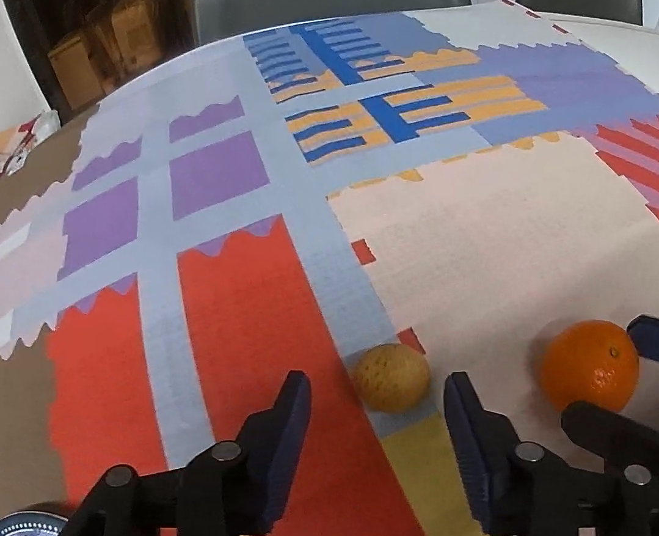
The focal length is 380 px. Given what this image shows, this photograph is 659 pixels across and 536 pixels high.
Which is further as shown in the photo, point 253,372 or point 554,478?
point 253,372

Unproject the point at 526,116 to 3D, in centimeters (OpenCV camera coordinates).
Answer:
(13.8, -11.2, 22.9)

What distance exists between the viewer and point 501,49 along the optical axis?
0.300 m

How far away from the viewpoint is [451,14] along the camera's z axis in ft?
1.201

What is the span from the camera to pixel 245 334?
6.22 inches

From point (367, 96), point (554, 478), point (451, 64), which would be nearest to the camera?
point (554, 478)

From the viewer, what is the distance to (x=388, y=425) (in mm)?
129

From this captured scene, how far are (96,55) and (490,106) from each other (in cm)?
104.4

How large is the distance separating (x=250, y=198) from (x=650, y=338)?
20.7cm

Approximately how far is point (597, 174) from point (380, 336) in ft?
0.589

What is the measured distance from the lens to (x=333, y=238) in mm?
181

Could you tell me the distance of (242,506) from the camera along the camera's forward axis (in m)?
0.067

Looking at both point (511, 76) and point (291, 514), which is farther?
point (511, 76)

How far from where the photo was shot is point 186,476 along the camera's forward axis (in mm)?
69

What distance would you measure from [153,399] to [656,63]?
0.655 m

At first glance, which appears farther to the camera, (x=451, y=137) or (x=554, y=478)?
(x=451, y=137)

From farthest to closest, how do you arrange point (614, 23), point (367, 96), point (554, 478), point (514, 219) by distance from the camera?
point (614, 23) > point (367, 96) > point (514, 219) > point (554, 478)

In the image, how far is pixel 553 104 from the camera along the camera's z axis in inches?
9.39

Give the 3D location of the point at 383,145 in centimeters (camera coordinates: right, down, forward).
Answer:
(3.2, -7.5, 21.9)

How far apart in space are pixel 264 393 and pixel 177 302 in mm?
65

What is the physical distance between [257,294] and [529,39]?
0.398 meters

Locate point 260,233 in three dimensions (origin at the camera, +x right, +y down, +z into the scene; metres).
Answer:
(-0.035, -0.017, 0.189)

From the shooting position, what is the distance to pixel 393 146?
21.7 centimetres
